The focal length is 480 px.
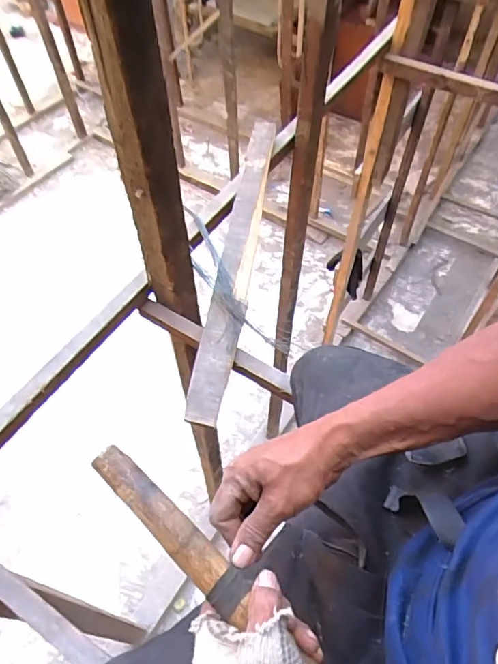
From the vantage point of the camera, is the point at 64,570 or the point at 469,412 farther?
the point at 64,570

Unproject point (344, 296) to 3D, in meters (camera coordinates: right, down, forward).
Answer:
(0.476, -0.174, 2.399)

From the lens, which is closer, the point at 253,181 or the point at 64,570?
the point at 253,181

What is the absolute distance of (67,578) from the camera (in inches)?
93.65

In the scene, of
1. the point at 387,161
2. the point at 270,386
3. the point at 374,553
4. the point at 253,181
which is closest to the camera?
the point at 374,553

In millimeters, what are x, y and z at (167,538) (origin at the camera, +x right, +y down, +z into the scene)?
(-65, 164, 383)

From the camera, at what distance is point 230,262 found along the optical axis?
920mm

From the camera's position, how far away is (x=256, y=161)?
1.039 metres

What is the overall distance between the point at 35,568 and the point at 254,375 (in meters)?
2.172

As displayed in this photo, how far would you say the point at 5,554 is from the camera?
2.360 metres

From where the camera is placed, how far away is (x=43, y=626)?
61.5 cm

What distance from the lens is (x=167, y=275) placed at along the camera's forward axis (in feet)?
2.736

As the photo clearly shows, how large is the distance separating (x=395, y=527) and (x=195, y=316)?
610 mm

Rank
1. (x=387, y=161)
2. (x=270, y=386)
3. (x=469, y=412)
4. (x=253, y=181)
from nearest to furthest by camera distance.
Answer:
1. (x=469, y=412)
2. (x=270, y=386)
3. (x=253, y=181)
4. (x=387, y=161)

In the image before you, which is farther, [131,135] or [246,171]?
[246,171]

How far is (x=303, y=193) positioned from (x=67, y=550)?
2183mm

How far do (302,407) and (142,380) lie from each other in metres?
1.914

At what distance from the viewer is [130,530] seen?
238.9 centimetres

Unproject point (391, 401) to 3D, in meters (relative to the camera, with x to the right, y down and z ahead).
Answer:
(0.114, 0.055, 0.387)

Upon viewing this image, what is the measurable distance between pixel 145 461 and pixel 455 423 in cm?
229.3

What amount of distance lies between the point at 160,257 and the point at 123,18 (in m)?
0.343

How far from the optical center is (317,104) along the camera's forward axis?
43.36 inches

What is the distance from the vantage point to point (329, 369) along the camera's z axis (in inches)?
26.15
